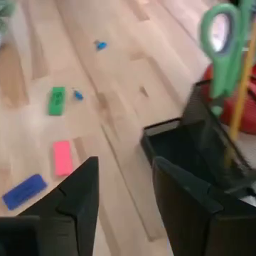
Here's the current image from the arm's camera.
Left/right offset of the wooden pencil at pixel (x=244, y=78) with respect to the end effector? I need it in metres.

0.126 m to the right

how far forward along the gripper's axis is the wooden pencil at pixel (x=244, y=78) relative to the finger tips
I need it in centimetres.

Roughly 14.0 cm

